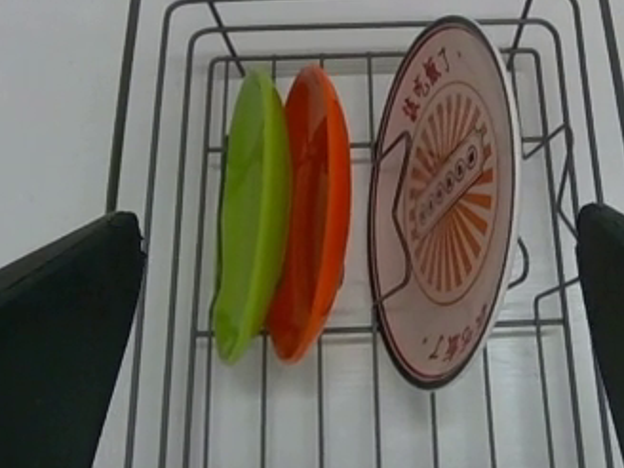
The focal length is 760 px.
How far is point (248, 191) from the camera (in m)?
0.374
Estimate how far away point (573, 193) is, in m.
0.461
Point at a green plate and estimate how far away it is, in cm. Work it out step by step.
Pixel: (255, 202)
Opposite edges: (244, 350), (264, 75)
Apparent size = √((264 − 244)² + (350 − 75)²) = 276 px
True size ≈ 12.8 cm
Depth = focal length × true size / apparent size = 760 × 12.8 / 276 = 35.2 cm
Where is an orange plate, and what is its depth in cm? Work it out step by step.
Pixel: (318, 141)
Opposite edges: (300, 356), (325, 75)
Apparent size = √((325 − 300)² + (356 − 75)²) = 282 px
True size ≈ 13.0 cm
Depth = focal length × true size / apparent size = 760 × 13.0 / 282 = 35.0 cm
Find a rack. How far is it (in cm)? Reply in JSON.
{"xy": [318, 465], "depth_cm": 40.7}
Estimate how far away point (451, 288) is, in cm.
34.6
